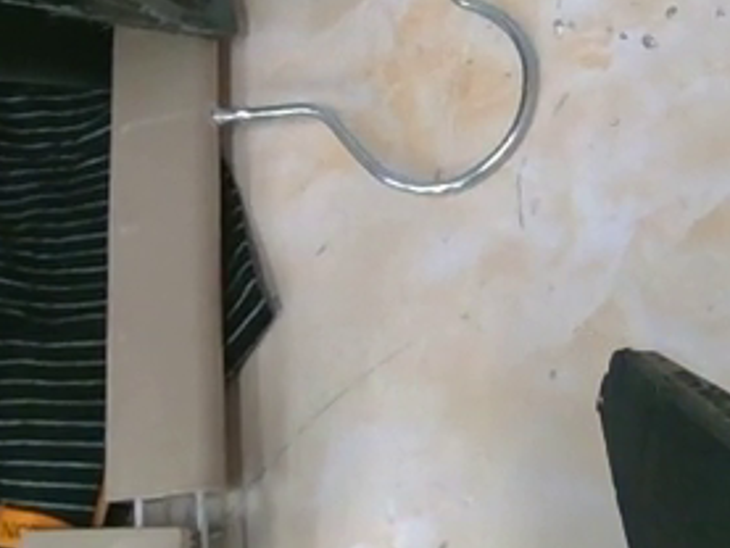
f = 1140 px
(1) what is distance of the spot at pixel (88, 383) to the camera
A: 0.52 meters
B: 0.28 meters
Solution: B: 0.28 meters
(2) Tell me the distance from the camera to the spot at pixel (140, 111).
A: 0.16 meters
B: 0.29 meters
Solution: B: 0.29 meters
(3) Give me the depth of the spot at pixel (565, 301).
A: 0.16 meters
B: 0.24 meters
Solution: B: 0.24 meters
